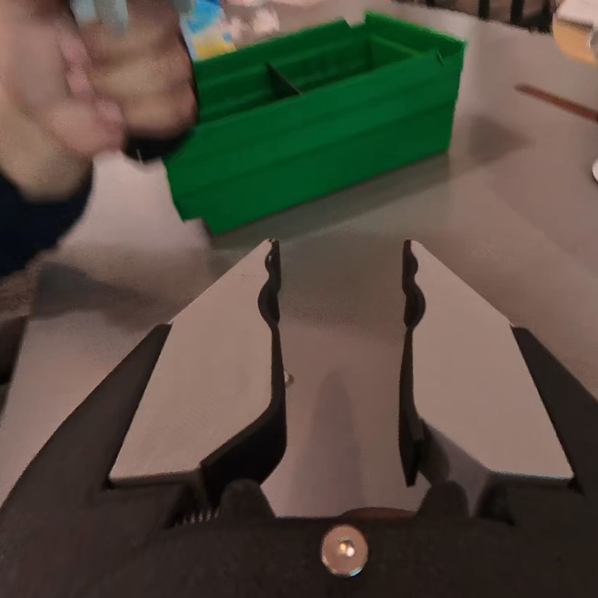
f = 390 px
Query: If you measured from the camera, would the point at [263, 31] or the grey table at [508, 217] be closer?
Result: That's the grey table at [508, 217].
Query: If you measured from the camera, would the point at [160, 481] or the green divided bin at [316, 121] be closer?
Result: That's the point at [160, 481].
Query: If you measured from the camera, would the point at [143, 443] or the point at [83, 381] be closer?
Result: That's the point at [143, 443].
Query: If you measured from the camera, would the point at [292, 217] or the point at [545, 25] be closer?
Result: That's the point at [292, 217].
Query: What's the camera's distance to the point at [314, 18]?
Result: Around 37.4 inches.
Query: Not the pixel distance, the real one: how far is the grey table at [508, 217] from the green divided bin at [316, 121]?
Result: It comes to 7.2 inches.
